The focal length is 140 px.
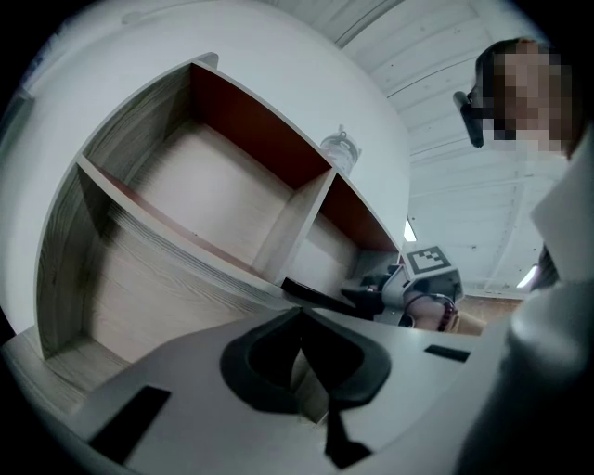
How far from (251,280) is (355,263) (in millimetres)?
386

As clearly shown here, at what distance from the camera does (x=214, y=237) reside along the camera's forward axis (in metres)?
0.240

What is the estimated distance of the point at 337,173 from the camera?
220mm

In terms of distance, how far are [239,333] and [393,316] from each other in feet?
0.564

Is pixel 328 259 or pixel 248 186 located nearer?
pixel 248 186

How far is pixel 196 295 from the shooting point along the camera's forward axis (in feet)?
0.705

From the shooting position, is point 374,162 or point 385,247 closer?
point 385,247

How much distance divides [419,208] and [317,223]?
2.527 metres

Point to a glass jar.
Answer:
(340, 148)

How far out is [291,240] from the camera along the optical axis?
0.617 ft

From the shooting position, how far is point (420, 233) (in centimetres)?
234.4

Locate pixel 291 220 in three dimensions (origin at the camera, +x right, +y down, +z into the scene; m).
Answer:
(-0.010, -0.030, 0.228)

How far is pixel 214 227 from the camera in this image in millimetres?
241

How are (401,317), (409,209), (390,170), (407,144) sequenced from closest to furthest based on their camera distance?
1. (401,317)
2. (390,170)
3. (407,144)
4. (409,209)

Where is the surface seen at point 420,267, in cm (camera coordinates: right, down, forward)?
(16.1, 3.8, 14.8)

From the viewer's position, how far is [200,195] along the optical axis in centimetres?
22.5

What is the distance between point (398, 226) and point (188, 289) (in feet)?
2.808

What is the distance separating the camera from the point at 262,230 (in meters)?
0.288
